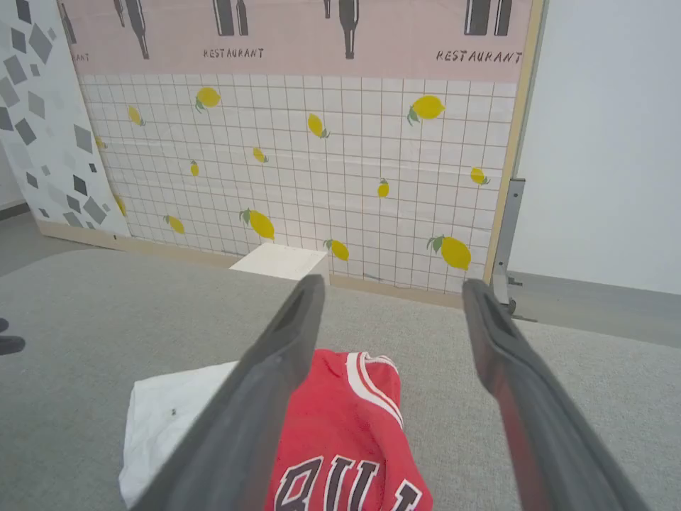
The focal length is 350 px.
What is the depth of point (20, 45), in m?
1.023
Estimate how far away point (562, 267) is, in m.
1.074
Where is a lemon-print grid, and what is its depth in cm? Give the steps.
Pixel: (309, 189)
Edges: (291, 245), (297, 77)
Size in the image = sqrt((297 - 291)^2 + (245 - 77)^2) = 168 px
Real size: about 46.8 cm
Distance = focal length * real size / size in the image = 350 * 46.8 / 168 = 97.5 cm
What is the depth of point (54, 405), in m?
0.297
